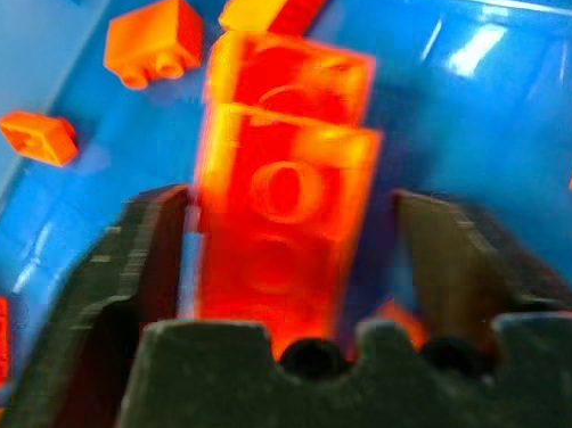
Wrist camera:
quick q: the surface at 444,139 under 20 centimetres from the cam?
Yes
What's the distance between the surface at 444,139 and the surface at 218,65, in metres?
The 3D distance between the surface at 444,139 and the surface at 218,65 comes to 0.059 metres.
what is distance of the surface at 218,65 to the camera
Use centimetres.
The distance between the lens and the surface at 218,65 is 10.4 centimetres.
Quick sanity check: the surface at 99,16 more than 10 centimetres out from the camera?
Yes
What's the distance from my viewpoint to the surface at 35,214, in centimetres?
In camera coordinates, the surface at 35,214 has a depth of 17.3 centimetres.
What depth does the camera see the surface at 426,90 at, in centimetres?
The range from the camera to the surface at 426,90 is 12.0 centimetres.
